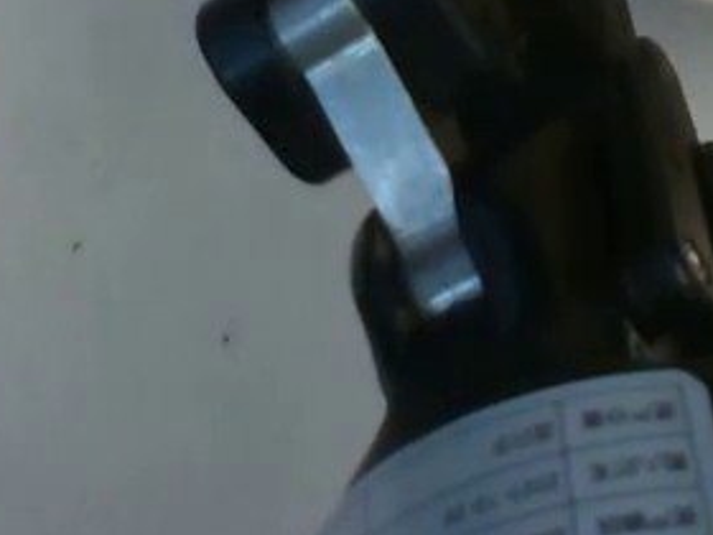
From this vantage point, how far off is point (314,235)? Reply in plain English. Point (314,235) is at a depth of 49.6 centimeters.
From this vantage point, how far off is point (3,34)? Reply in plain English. Point (3,34) is at a depth of 46.8 centimeters.
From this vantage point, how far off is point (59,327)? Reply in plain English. Point (59,327) is at a depth of 50.4 centimeters.
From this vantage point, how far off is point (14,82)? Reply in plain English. Point (14,82) is at a depth of 47.3 centimeters.
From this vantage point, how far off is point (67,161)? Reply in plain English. Point (67,161) is at a depth of 48.3 centimeters.
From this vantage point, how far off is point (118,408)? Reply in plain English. Point (118,408) is at a depth of 51.6 centimeters.
